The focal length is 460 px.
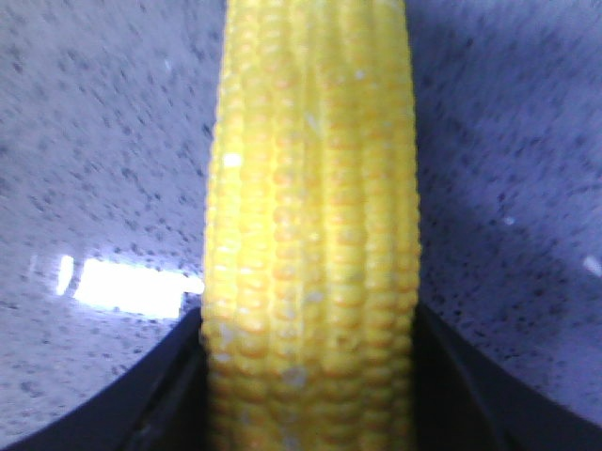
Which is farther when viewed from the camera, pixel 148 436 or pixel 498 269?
pixel 498 269

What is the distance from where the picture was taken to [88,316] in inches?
6.23

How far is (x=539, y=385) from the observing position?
0.153 meters

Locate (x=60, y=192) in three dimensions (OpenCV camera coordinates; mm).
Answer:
(-80, -8, 157)

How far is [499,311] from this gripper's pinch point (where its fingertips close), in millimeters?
72

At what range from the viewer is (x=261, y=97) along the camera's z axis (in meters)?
0.092

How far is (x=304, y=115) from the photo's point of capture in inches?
3.57

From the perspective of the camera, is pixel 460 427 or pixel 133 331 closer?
pixel 460 427

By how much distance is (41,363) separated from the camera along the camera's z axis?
0.160 m

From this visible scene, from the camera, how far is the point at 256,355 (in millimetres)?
84

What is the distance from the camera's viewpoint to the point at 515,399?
69 mm

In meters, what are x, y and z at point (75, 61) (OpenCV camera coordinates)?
(-0.074, -0.051, 0.155)

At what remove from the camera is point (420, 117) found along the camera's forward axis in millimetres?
151

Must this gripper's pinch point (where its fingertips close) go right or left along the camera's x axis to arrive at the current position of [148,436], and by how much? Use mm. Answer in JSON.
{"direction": "left", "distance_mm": 24}

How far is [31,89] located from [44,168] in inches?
1.05

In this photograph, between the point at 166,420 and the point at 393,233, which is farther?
the point at 393,233

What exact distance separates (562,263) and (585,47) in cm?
6.9

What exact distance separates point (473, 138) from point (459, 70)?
0.022 metres

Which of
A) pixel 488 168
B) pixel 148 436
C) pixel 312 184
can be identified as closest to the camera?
pixel 148 436

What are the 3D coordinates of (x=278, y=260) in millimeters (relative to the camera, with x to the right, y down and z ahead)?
(-4, 9, 85)

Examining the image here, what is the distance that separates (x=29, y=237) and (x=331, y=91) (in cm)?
12.2

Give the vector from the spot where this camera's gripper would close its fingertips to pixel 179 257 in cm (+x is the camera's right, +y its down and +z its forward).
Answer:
(-4.3, -1.7, 4.0)

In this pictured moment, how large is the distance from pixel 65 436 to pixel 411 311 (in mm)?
64

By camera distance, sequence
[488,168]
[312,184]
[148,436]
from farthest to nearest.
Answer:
[488,168] → [312,184] → [148,436]

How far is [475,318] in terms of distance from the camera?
0.497 feet

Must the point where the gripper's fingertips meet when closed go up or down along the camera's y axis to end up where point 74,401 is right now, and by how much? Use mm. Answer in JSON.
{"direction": "down", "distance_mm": 32}
